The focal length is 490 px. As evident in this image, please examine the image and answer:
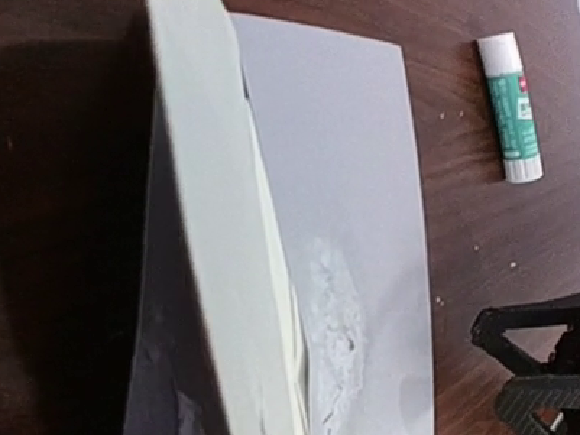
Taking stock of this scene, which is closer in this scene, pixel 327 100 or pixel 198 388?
pixel 198 388

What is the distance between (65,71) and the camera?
107 millimetres

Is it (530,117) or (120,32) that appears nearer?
(120,32)

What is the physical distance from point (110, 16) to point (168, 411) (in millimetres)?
105

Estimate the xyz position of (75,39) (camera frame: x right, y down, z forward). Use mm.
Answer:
(-53, -45, 108)

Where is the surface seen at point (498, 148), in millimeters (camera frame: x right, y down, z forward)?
(128, -43, 280)

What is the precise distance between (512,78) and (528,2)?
164mm

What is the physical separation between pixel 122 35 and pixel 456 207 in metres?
0.181

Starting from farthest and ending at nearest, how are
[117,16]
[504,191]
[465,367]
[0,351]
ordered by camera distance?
[504,191] → [465,367] → [117,16] → [0,351]

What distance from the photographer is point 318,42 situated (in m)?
0.169

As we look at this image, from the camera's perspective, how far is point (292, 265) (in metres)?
0.156

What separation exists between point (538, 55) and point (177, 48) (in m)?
0.378

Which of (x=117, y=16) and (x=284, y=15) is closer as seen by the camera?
(x=117, y=16)

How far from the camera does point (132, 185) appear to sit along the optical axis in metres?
0.119

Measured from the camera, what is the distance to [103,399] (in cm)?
11.1

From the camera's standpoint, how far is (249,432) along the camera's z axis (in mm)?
83

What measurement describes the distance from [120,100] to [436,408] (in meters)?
0.204

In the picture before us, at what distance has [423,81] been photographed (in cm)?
21.9

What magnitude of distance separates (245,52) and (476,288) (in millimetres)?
184

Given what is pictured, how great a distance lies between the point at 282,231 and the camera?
154 millimetres

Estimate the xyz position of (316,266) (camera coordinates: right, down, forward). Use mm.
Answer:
(9, 17, 163)

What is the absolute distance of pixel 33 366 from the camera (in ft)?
0.326

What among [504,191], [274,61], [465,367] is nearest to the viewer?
[274,61]
